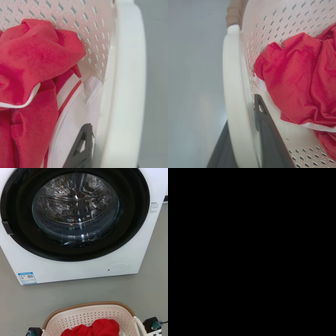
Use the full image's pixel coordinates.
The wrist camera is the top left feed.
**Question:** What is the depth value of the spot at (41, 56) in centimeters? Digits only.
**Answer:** 15

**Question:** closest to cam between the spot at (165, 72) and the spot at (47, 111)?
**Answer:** spot at (47, 111)

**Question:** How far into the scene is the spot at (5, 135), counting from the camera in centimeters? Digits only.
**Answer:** 15

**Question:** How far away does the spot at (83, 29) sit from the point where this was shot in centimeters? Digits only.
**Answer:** 17

